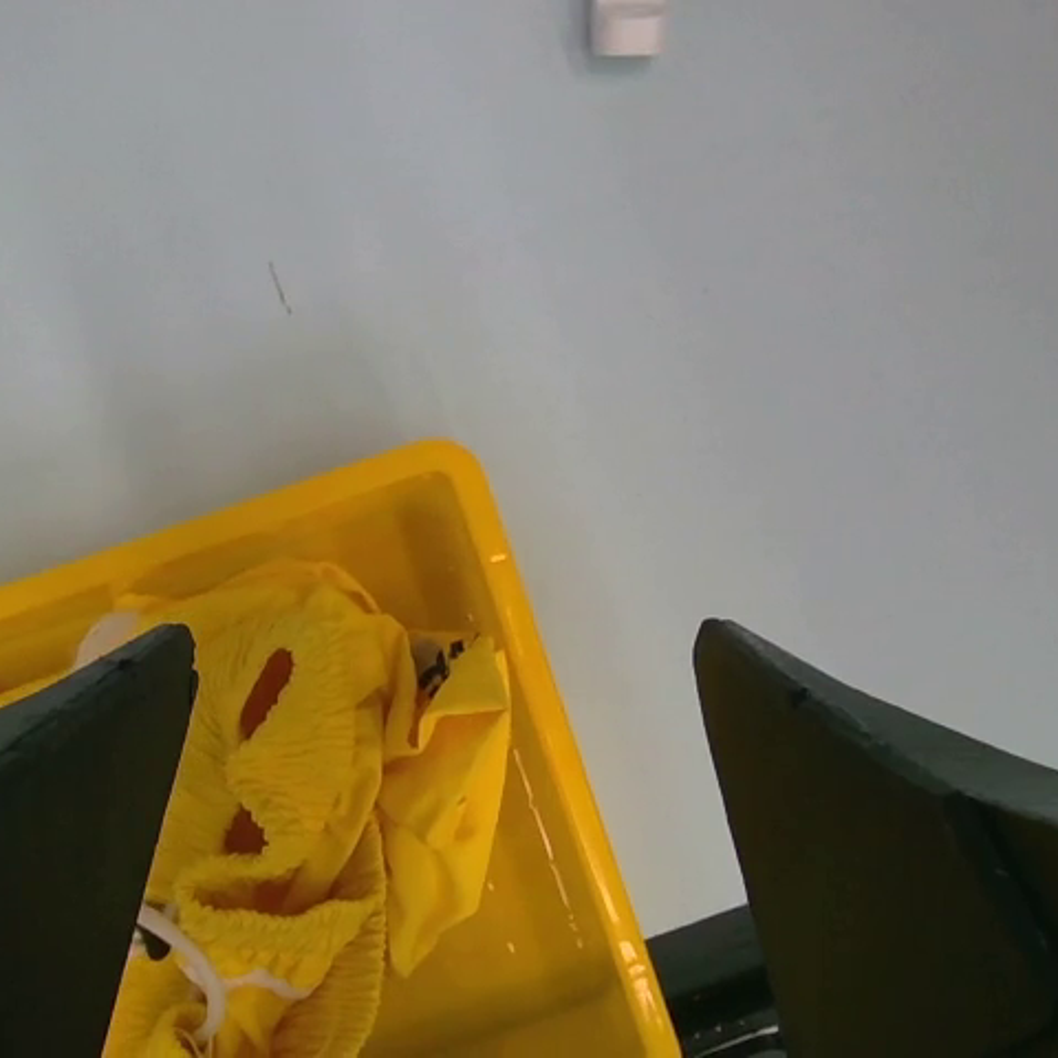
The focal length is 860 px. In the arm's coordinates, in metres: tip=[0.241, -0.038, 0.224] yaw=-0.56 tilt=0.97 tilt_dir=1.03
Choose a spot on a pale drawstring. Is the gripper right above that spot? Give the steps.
Pale drawstring: at (197, 968)
Going straight down, the gripper lands at: (469, 622)
Error right in the image ≈ -0.092 m
Error up in the image ≈ -0.115 m
Image right, in the arm's axes = (cos(yaw), sin(yaw)) = (cos(-0.56), sin(-0.56)) = (0.847, -0.531)
Image up, in the arm's axes = (-sin(yaw), cos(yaw)) = (0.531, 0.847)
Move = error right × image right + error up × image up = -0.092 × (0.847, -0.531) + (-0.115) × (0.531, 0.847) = (-0.139, -0.049) m
New position = tip + move = (0.241, -0.038) + (-0.139, -0.049) = (0.102, -0.087) m
Distance to move = √((-0.139)² + (-0.049)²) = 0.147 m
Lined up (within 0.02 m)? 0.147 ≥ 0.02, so no
